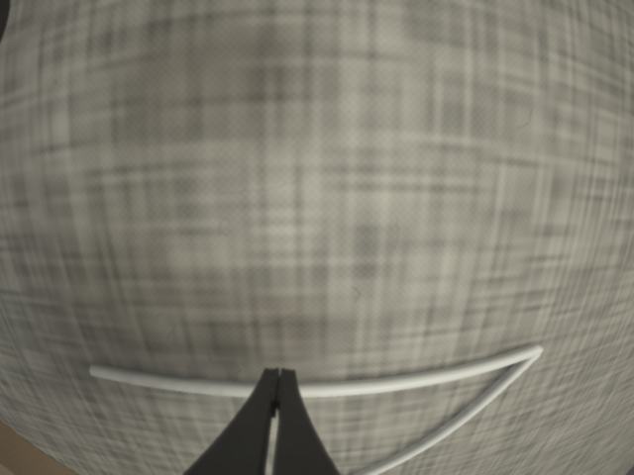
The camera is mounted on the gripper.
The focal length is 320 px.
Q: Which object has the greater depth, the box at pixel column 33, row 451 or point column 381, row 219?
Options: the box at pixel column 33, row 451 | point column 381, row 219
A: the box at pixel column 33, row 451
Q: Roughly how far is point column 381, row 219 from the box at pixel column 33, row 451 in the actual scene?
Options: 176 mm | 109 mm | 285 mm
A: 285 mm
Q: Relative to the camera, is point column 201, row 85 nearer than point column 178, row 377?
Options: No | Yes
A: Yes
